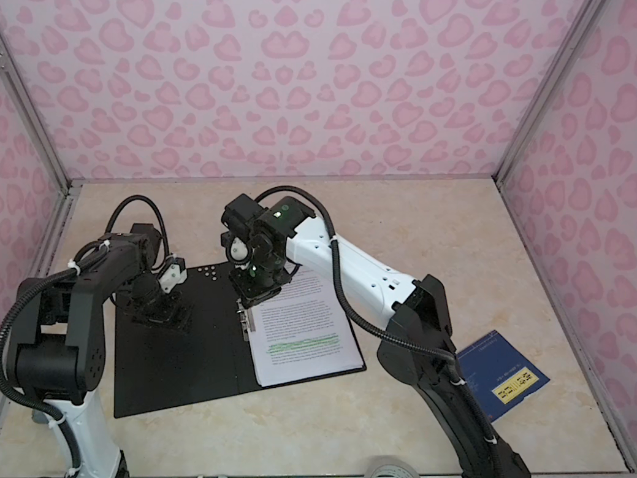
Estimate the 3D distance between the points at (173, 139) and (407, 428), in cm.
82.3
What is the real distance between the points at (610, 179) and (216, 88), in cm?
84.0
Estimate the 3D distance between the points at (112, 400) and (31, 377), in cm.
40.1
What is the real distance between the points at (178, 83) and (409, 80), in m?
0.53
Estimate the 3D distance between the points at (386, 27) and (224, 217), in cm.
54.9
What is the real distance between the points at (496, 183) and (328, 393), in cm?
77.0
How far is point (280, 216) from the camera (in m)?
0.67
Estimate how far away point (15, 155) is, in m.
1.05
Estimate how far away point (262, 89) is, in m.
1.06
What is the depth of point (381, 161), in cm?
123.4
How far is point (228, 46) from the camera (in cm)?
98.2
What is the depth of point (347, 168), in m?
1.25
